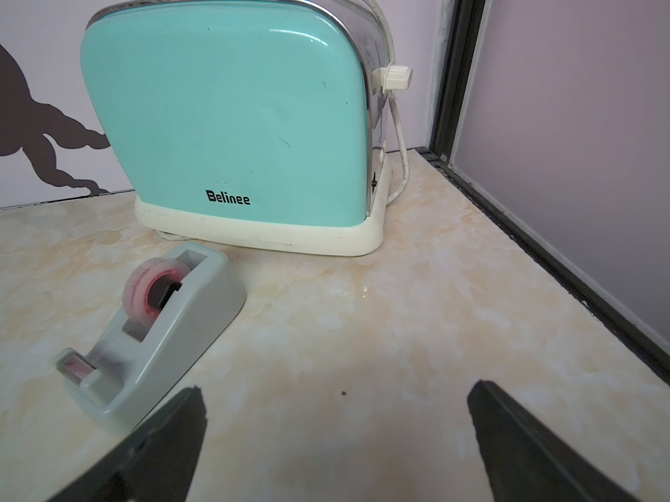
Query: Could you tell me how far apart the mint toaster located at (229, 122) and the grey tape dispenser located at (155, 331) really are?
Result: 153 mm
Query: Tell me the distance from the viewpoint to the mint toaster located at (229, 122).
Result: 223 mm
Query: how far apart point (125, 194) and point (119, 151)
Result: 165 mm
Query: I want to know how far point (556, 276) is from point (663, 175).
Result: 107 mm
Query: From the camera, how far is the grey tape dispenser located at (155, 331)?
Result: 190 mm
